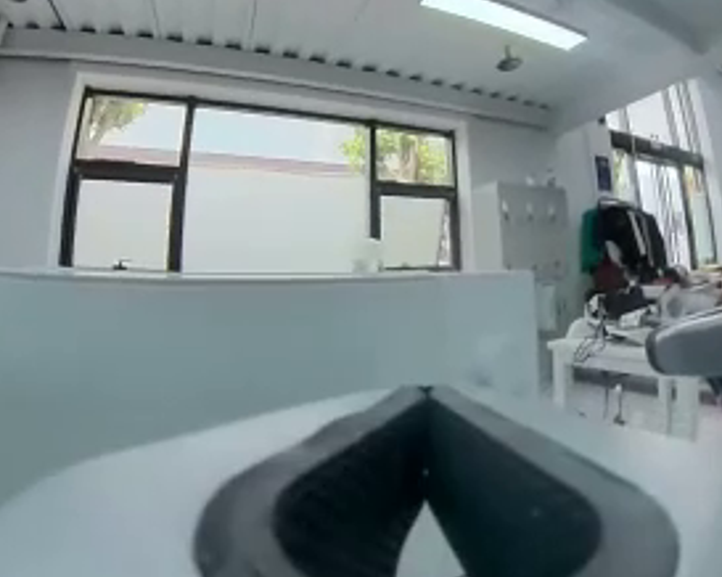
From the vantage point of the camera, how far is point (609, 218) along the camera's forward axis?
392.2cm

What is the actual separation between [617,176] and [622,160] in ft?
1.88

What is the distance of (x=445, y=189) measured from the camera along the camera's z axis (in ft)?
12.87

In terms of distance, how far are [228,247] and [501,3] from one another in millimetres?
2686

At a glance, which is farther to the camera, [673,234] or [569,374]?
[673,234]

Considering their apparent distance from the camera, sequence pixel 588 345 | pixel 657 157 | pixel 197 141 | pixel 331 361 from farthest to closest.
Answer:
pixel 657 157
pixel 197 141
pixel 588 345
pixel 331 361

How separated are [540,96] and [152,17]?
3796 millimetres

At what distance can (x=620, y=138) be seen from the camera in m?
4.78

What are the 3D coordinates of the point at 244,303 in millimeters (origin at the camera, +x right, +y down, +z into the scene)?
(-72, 10, 252)

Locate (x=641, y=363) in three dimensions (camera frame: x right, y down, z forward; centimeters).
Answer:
(82.1, 26.3, 104.0)

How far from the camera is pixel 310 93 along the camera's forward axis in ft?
10.45

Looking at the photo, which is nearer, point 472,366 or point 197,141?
point 472,366

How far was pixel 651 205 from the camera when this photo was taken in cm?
509.2

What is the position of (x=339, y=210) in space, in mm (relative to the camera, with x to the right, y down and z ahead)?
(-199, -694, 3556)

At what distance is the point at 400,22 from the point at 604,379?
3058mm

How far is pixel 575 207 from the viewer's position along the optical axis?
4186mm

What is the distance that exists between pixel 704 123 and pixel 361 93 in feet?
22.42

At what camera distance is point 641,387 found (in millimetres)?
3030

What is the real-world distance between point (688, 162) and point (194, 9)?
7.80 meters

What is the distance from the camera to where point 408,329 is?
29.0cm

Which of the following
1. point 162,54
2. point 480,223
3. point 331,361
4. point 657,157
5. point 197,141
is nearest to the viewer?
point 331,361

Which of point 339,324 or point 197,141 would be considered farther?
point 197,141

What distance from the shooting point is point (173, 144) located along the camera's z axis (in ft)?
9.99
